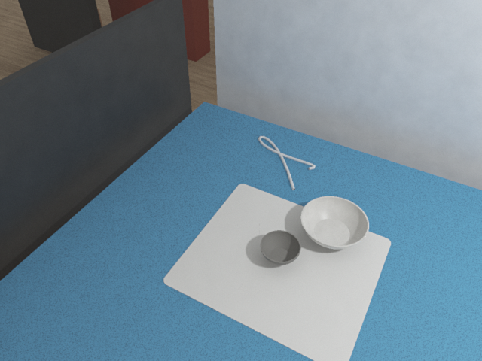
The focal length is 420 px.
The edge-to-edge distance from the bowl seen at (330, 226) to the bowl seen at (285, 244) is 2 cm.
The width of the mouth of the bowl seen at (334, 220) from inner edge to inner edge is 14 cm.
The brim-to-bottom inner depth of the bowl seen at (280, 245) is 3 cm.
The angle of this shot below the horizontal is 43°.
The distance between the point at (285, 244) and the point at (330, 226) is 12 cm.
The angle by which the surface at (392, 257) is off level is 0°.
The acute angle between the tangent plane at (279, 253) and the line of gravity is 90°.
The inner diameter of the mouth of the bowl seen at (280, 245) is 8 cm.
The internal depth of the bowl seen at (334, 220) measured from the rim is 4 cm.
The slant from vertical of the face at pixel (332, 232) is 90°.
